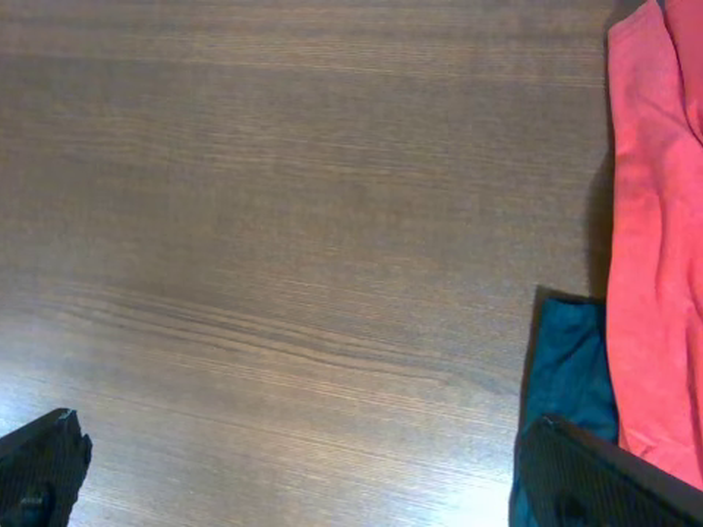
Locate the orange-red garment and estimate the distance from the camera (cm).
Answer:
[674, 220], 38.2 cm

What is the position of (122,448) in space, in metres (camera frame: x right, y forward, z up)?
(-0.220, 0.434, -0.178)

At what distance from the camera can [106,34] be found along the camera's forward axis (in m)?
0.47

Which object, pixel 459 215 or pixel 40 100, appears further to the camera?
pixel 40 100

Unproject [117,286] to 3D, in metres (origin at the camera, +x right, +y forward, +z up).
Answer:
(-0.230, 0.445, -0.022)

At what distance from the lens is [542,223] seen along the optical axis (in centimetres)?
42.7

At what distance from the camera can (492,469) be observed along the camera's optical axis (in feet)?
1.36

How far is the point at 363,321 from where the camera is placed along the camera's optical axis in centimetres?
42.9

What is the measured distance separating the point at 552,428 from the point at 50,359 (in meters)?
0.49

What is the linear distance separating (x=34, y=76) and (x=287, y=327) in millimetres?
378

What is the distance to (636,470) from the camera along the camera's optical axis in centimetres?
7.3

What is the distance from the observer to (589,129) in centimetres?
43.0

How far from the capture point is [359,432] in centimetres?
42.3

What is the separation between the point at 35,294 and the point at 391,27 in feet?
1.44

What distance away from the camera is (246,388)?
431mm

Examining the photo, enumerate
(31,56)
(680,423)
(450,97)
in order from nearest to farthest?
(680,423) → (450,97) → (31,56)

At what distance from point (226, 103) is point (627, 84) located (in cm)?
35.1

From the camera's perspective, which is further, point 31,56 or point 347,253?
point 31,56
